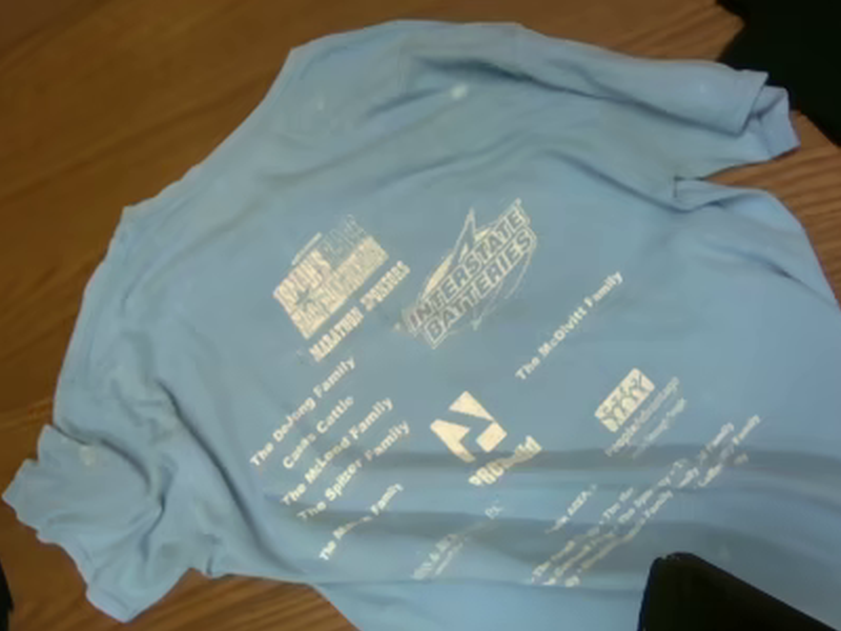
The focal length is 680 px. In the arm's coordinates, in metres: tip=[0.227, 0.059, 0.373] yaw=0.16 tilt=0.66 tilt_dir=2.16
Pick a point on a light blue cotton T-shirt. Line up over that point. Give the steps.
Light blue cotton T-shirt: pixel (472, 369)
Going straight down, the gripper lands at: (506, 482)
Error right in the image ≈ -0.021 m
Error up in the image ≈ 0.077 m
Image right, in the arm's axes = (cos(yaw), sin(yaw)) = (cos(0.16), sin(0.16)) = (0.987, 0.159)
Image up, in the arm's axes = (-sin(yaw), cos(yaw)) = (-0.159, 0.987)
Move = error right × image right + error up × image up = -0.021 × (0.987, 0.159) + 0.077 × (-0.159, 0.987) = (-0.033, 0.073) m
New position = tip + move = (0.227, 0.059) + (-0.033, 0.073) = (0.194, 0.132) m
Length of the move = √((-0.033)² + 0.073²) = 0.080 m
Lined up before the move (within 0.02 m)? 0.080 ≥ 0.02, so no
